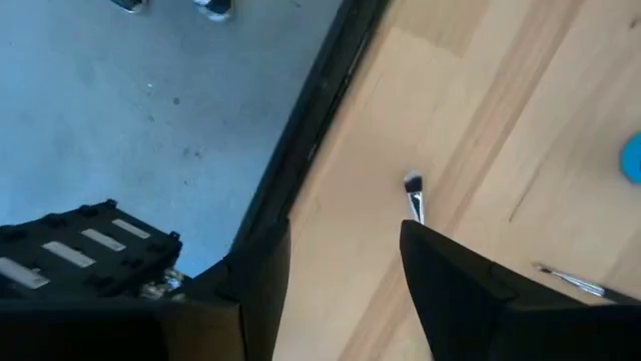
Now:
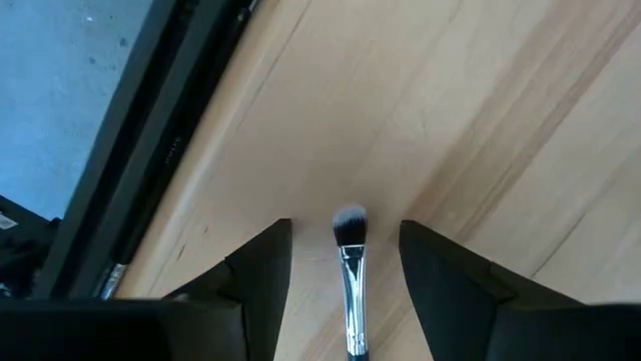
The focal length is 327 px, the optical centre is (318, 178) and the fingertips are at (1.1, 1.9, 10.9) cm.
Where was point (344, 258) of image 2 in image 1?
[411, 200]
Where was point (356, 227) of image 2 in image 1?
[416, 181]
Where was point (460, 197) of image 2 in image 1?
[471, 160]
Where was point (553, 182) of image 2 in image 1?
[522, 145]
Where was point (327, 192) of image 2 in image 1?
[399, 164]
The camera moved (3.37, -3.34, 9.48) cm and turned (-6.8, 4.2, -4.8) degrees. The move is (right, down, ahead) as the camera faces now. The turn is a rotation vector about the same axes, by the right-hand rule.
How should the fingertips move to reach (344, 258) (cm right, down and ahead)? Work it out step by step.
In image 1: (411, 200)
Lens distortion: small
Corrected for the turn = (411, 200) rotated by (6.8, -4.2, 4.8) degrees = (385, 168)
Shift in y = 168 - 258 = -90 px
Pixels from centre = 168 - 178 = -10 px
Depth = (focal length * move down - pixels from centre * move ahead) / shift = (327 * (-3.34) - (-10) * 9.48) / (-90) = (-1092.18 - (-94.8)) / (-90) = -997.38 / (-90) = 11.1 cm
Right of the camera = (x - centre x) * depth / focal length = (344 - 318) * 11.1 / 327 = 0.9 cm
Down from the camera = (y - centre y) * depth / focal length = (258 - 178) * 11.1 / 327 = 2.7 cm
Offset = (right, down, depth) - fingertips = (0.9, 2.7, 11.1) - (1.1, 1.9, 10.9) = (-0.2, 0.8, 0.2) cm
Is that point where the fingertips would close? yes
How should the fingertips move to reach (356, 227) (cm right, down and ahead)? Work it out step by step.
In image 1: (416, 181)
Lens distortion: small
Corrected for the turn = (416, 181) rotated by (6.8, -4.2, 4.8) degrees = (392, 149)
Shift in y = 149 - 227 = -78 px
Pixels from centre = 149 - 178 = -29 px
Depth = (focal length * move down - pixels from centre * move ahead) / shift = (327 * (-3.34) - (-29) * 9.48) / (-78) = (-1092.18 - (-274.92)) / (-78) = -817.26 / (-78) = 10.5 cm
Right of the camera = (x - centre x) * depth / focal length = (356 - 318) * 10.5 / 327 = 1.2 cm
Down from the camera = (y - centre y) * depth / focal length = (227 - 178) * 10.5 / 327 = 1.6 cm
Offset = (right, down, depth) - fingertips = (1.2, 1.6, 10.5) - (1.1, 1.9, 10.9) = (0.1, -0.3, -0.4) cm
Is that point where the fingertips would close? yes
